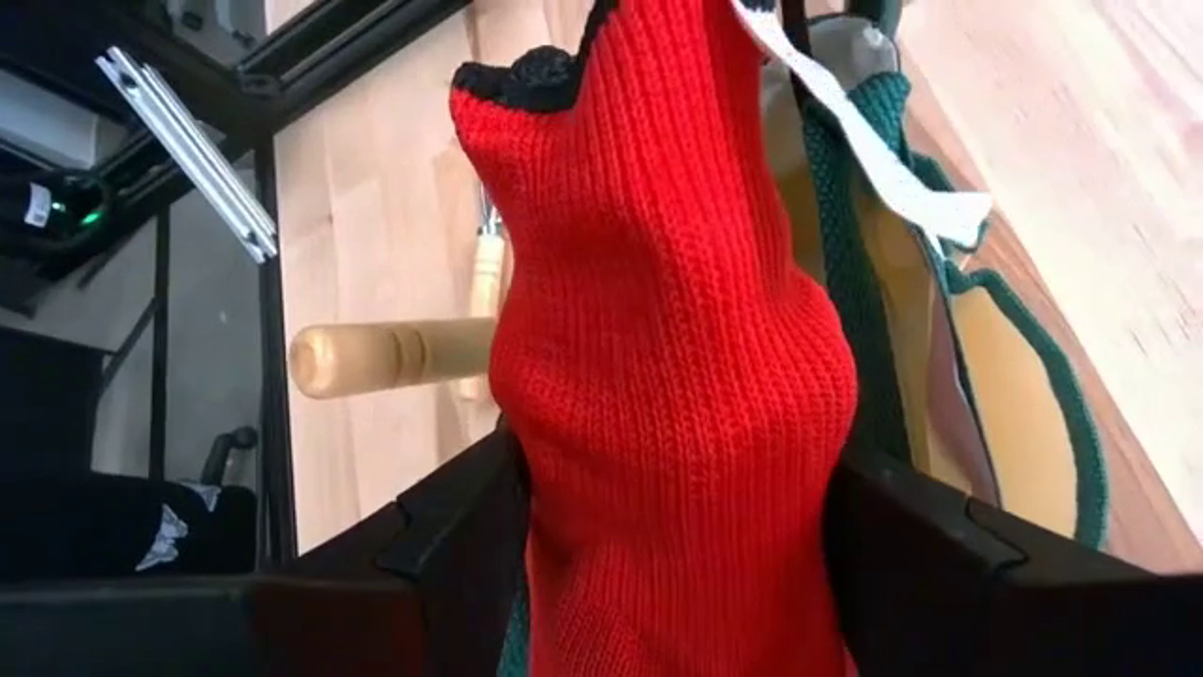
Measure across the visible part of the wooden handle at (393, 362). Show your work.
Physical size ≈ 1.5 cm
Opposite edges: (391, 323), (395, 385)
Size in pixels = √((395 − 391)² + (385 − 323)²) = 62 px
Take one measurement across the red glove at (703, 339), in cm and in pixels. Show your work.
Physical size ≈ 5.0 cm
Opposite edges: (492, 369), (836, 321)
Size in pixels = √((836 − 492)² + (369 − 321)²) = 347 px
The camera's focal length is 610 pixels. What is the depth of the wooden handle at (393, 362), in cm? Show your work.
Depth = focal length × physical size ÷ size in pixels = 610 × 1.5 ÷ 62 = 14.8 cm
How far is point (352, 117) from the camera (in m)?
0.437
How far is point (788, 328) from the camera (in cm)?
7.8
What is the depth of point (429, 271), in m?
0.369
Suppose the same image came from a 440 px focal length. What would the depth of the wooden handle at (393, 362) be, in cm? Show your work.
Depth = focal length × physical size ÷ size in pixels = 440 × 1.5 ÷ 62 = 10.6 cm
